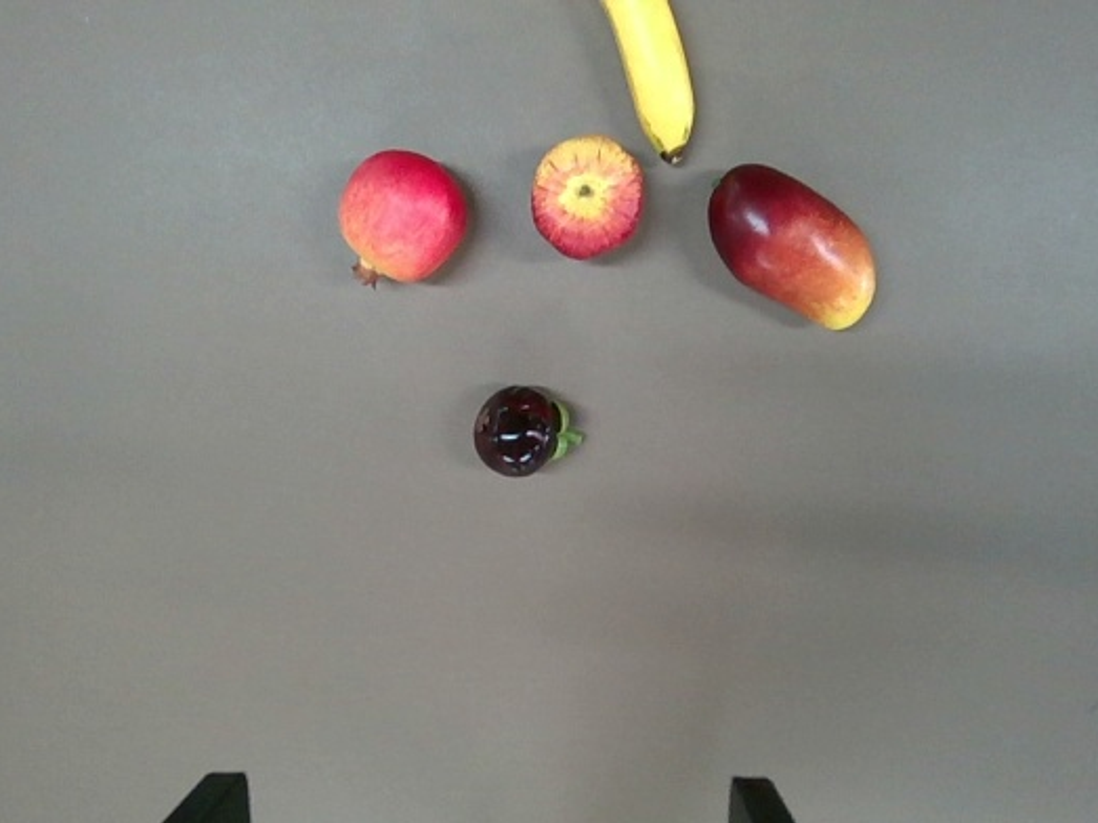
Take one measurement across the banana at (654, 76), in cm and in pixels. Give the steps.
Real span ≈ 3.6 cm
Opposite edges: (629, 84), (687, 66)
Span in the image = √((687 − 629)² + (84 − 66)²) = 61 px
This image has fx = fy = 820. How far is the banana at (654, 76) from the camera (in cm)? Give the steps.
Depth = focal length × real span ÷ span in the image = 820 × 3.6 ÷ 61 = 48.4 cm
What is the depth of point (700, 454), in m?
0.588
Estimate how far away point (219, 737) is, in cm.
70.3
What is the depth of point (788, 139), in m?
0.519
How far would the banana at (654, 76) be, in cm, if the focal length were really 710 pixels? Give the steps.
Depth = focal length × real span ÷ span in the image = 710 × 3.6 ÷ 61 = 41.9 cm
